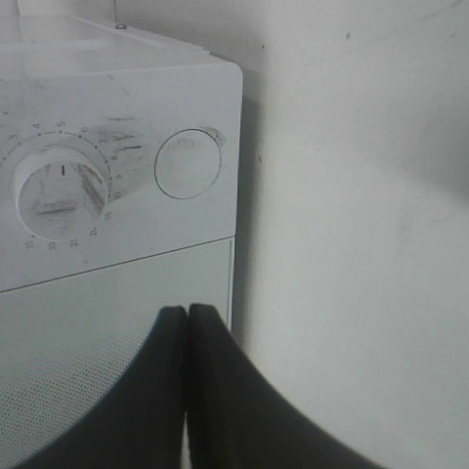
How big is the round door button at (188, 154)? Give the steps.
Physical size ≈ 3.4 cm
Opposite edges: (188, 130), (188, 197)
Size in the image = 197 − 130 = 67 px
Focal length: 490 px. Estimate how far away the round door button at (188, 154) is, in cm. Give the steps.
Depth = focal length × physical size ÷ size in the image = 490 × 3.4 ÷ 67 = 24.9 cm
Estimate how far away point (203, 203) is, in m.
0.249
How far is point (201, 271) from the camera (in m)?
0.266
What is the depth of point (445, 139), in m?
0.163
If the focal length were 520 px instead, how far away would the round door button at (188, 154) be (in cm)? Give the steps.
Depth = focal length × physical size ÷ size in the image = 520 × 3.4 ÷ 67 = 26.4 cm
